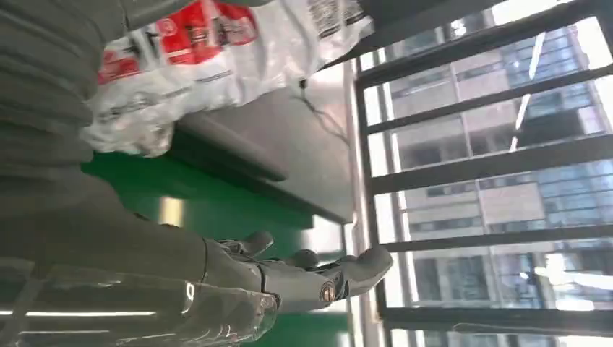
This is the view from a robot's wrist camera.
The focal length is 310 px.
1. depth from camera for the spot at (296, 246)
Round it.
23 inches
